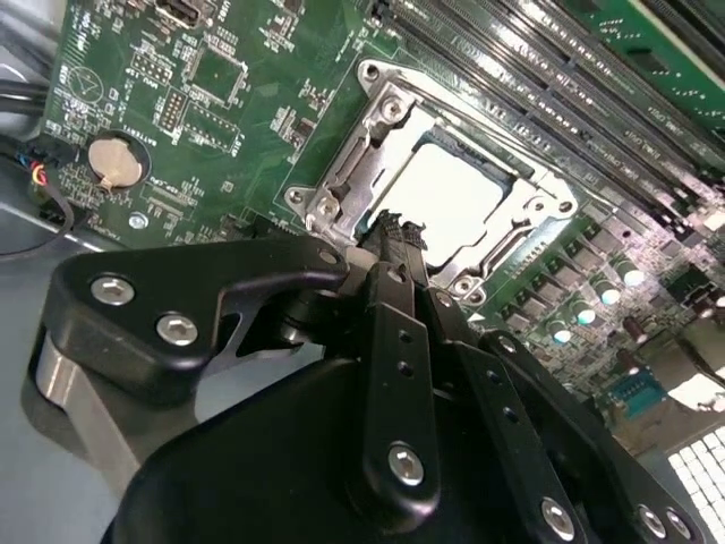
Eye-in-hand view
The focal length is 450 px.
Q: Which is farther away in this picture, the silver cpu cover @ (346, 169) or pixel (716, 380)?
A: Pixel (716, 380).
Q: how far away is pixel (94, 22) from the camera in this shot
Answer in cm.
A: Roughly 15 centimetres.
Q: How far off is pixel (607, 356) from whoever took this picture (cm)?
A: Roughly 23 centimetres.
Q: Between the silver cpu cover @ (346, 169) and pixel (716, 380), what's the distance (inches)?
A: Roughly 7 inches.
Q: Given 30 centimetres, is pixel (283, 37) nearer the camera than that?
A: Yes.
